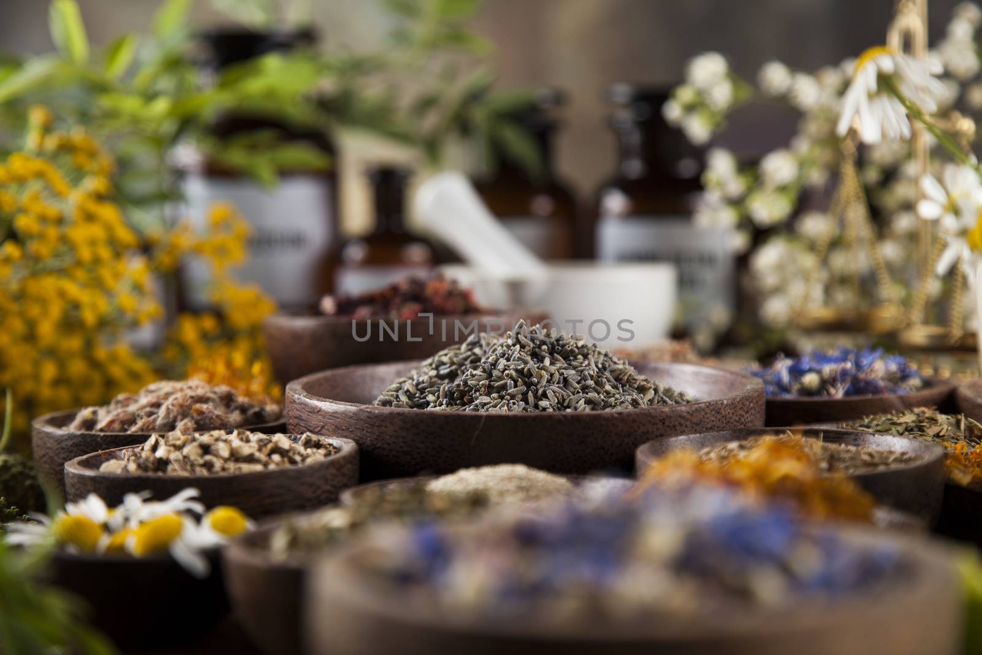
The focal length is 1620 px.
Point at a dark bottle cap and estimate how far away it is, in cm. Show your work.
Position in the image: (248, 44)
Opposite edges: (199, 50), (317, 35)
Size in pixels = sqrt((317 - 199)^2 + (50 - 35)^2) = 119 px
Actual size ≈ 6.0 cm
Distance from the camera = focal length * actual size / size in pixels = 1620 * 6.0 / 119 = 81.7 cm
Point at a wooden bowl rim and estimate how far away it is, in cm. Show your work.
Position in the image: (660, 625)
Opposite edges: (317, 581), (955, 581)
Size in pixels = 955 - 317 = 638 px
Actual size ≈ 13.3 cm
Distance from the camera = focal length * actual size / size in pixels = 1620 * 13.3 / 638 = 33.8 cm
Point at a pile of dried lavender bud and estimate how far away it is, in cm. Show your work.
Position in the image: (525, 377)
Opposite edges: (390, 386), (690, 401)
Size in pixels = sqrt((690 - 390)^2 + (401 - 386)^2) = 300 px
Actual size ≈ 9.1 cm
Distance from the camera = focal length * actual size / size in pixels = 1620 * 9.1 / 300 = 49.1 cm
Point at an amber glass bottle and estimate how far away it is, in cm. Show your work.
Position in the image: (265, 209)
Opposite edges: (242, 31), (283, 307)
Size in pixels = sqrt((283 - 242)^2 + (307 - 31)^2) = 279 px
Actual size ≈ 13.8 cm
Distance from the camera = focal length * actual size / size in pixels = 1620 * 13.8 / 279 = 80.1 cm
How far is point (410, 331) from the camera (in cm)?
55.6
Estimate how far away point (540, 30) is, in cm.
97.6
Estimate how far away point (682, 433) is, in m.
0.457
